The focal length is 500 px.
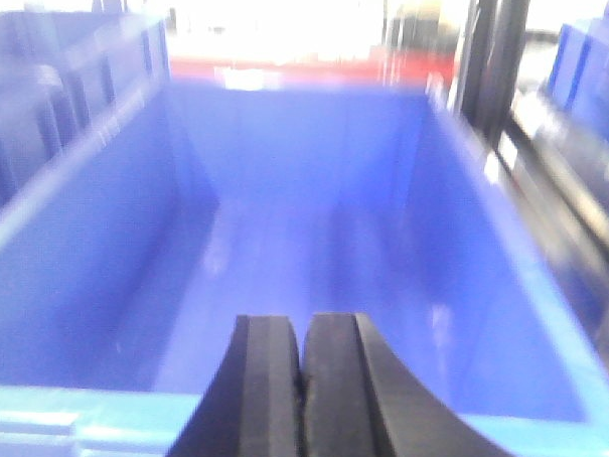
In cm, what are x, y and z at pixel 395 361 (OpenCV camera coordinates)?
(1.7, 2.4, 9.2)

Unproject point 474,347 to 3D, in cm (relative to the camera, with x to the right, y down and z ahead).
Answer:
(12.8, 9.0, 38.1)

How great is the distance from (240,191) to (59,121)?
0.239 metres

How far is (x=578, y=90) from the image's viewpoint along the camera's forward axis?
90.9cm

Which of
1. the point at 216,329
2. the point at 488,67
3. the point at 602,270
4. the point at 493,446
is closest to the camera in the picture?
the point at 493,446

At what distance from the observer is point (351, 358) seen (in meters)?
0.098

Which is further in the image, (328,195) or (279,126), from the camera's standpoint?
(328,195)

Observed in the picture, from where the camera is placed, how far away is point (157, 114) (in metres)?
0.586

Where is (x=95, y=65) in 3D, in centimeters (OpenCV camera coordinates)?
(-29.7, -23.2, 70.5)

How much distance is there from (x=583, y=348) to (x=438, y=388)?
191 mm

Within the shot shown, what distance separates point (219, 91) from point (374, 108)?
19.1 cm

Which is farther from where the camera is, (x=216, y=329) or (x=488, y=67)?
(x=488, y=67)

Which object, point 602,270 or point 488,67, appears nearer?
point 602,270

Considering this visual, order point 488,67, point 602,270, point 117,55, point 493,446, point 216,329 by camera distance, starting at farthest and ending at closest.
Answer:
point 488,67 > point 117,55 > point 602,270 > point 216,329 > point 493,446

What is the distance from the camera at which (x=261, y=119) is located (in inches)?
24.44

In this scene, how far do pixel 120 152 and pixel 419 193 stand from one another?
338 mm

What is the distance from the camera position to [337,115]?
615mm

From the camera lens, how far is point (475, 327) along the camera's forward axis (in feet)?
1.252

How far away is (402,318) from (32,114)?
0.462 metres

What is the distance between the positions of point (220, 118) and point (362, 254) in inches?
9.62

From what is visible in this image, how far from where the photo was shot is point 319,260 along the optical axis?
582 millimetres

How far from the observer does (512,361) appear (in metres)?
0.312

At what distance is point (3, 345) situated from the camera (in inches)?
12.72
